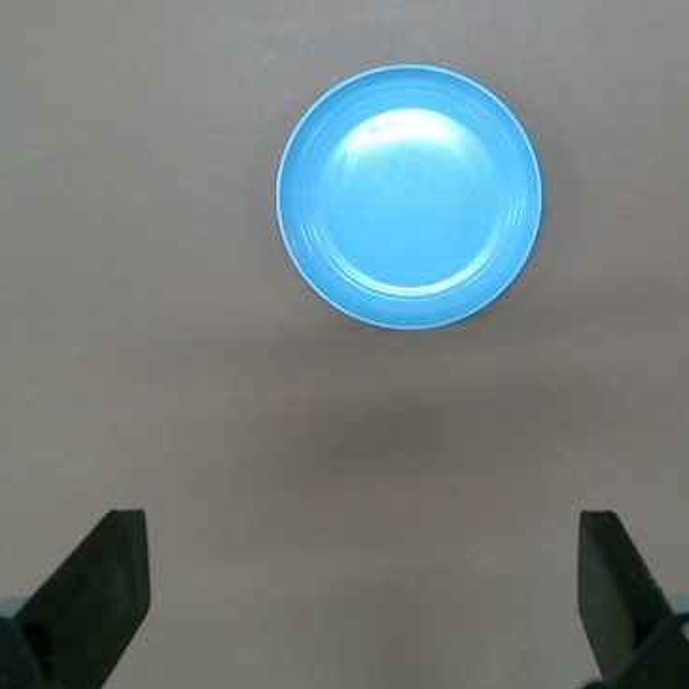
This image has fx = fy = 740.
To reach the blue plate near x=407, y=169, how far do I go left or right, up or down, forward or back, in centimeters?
right: 0.7cm, up: 8.7cm, forward: 40.5cm
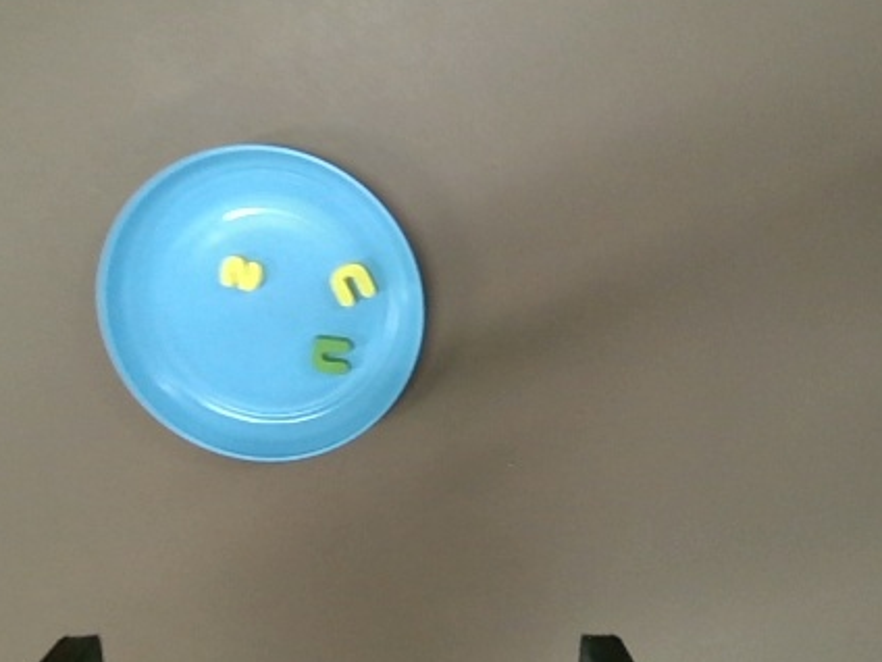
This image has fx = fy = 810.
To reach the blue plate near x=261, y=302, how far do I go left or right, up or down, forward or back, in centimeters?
left: 7.4cm, up: 6.1cm, forward: 34.7cm
